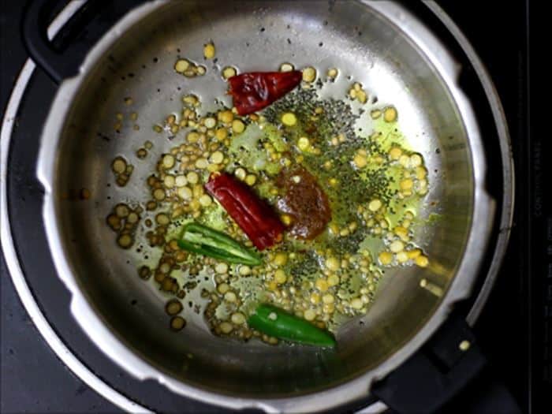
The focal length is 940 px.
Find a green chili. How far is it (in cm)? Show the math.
Position in the image: (288, 326)
Opposite edges: (251, 315), (334, 342)
Size in pixels = sqrt((334 - 251)**2 + (342 - 315)**2) = 87 px
True size ~ 4.1 cm
Distance from the camera = focal length * true size / size in pixels = 940 * 4.1 / 87 = 44.3 cm
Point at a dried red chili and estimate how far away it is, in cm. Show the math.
Position in the image: (247, 210)
Opposite edges: (211, 175), (277, 241)
Size in pixels = sqrt((277 - 211)**2 + (241 - 175)**2) = 93 px
True size ~ 4.4 cm
Distance from the camera = focal length * true size / size in pixels = 940 * 4.4 / 93 = 44.5 cm
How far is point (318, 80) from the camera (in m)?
0.454
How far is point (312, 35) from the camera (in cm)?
45.5
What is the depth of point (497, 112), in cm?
42.7
